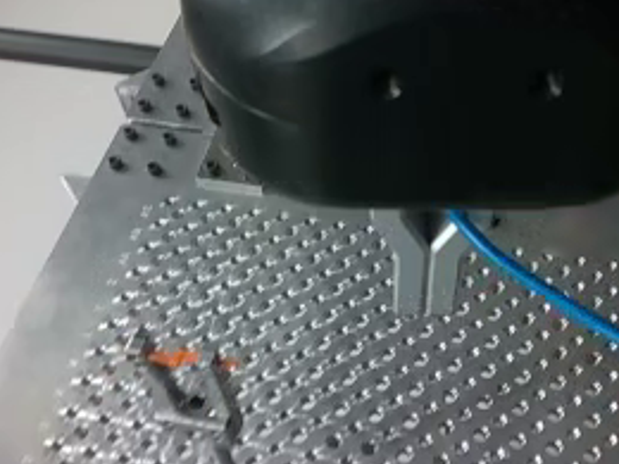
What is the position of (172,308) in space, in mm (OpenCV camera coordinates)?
(-85, 48, 460)

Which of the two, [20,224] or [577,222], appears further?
[20,224]

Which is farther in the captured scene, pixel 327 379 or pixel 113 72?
pixel 113 72

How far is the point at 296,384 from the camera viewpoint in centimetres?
42.2

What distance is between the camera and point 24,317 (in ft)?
1.53

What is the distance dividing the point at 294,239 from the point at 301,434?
135 millimetres

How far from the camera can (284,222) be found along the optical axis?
495mm

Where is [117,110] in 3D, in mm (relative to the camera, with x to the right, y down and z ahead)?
(-159, -101, 628)

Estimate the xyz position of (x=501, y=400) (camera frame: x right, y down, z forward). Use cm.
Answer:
(10.9, 9.6, 40.2)

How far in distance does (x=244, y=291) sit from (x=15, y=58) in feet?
1.20

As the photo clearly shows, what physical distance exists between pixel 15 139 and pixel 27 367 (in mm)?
225

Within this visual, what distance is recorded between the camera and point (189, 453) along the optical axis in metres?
0.41

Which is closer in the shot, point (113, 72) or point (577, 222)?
point (577, 222)

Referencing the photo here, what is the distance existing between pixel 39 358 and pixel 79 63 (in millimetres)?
319

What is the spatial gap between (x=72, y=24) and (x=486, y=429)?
0.52 meters

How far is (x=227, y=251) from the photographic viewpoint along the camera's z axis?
1.590 feet

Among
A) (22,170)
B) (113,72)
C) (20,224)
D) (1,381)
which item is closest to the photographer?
(1,381)

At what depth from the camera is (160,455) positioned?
40.4 cm

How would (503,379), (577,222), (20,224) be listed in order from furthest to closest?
(20,224) > (577,222) > (503,379)

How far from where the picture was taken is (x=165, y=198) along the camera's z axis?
51.6cm

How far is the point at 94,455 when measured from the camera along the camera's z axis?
40.7cm

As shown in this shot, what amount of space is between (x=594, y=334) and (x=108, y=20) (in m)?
0.51

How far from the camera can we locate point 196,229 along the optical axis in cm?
49.7
